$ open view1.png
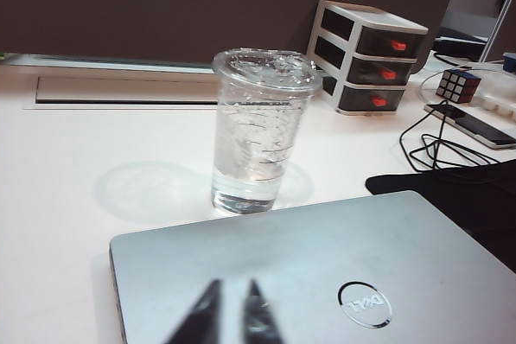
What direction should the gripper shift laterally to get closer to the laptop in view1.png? Right
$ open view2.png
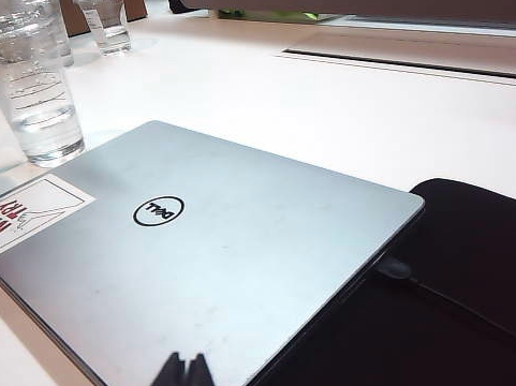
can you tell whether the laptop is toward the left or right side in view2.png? Left
